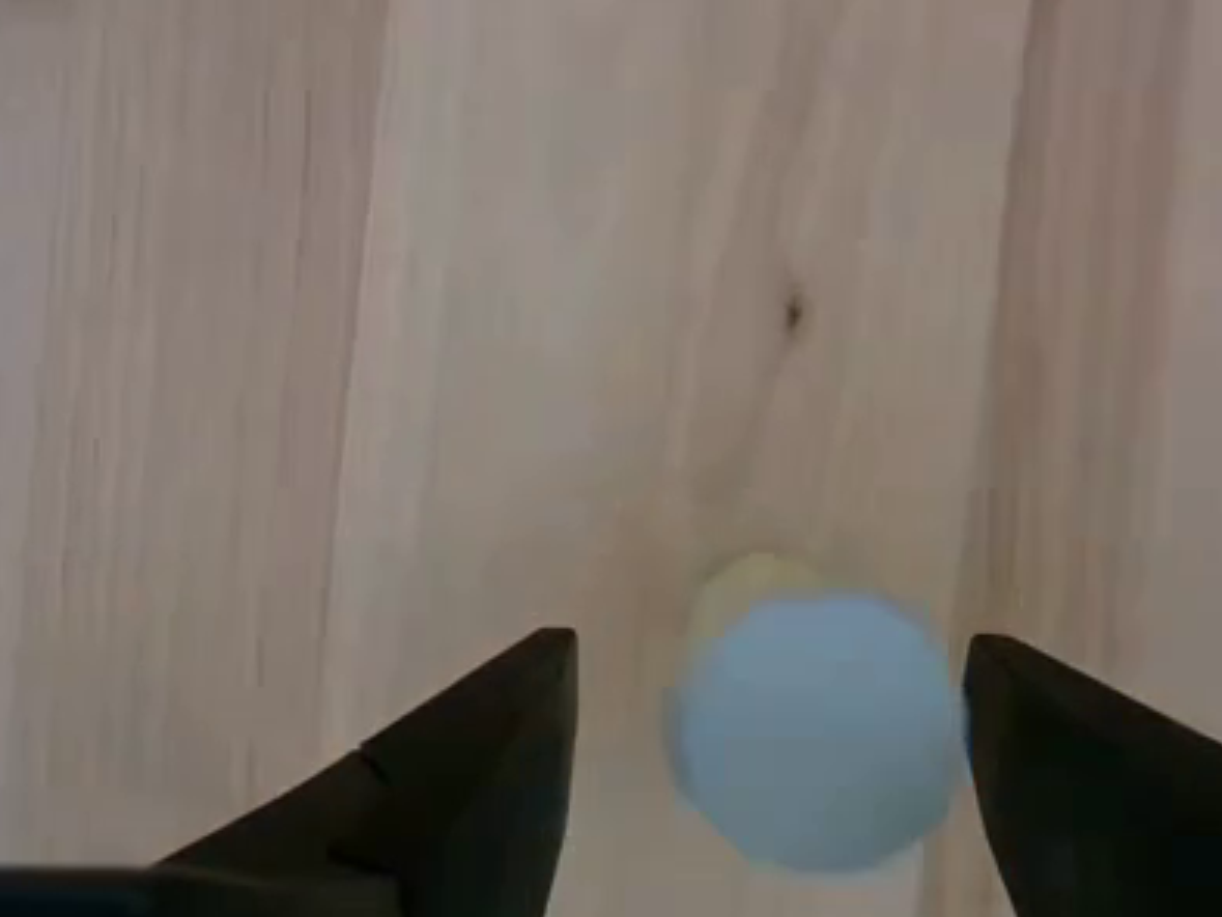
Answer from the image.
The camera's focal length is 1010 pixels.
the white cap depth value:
0.095 meters.
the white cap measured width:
0.028 meters.
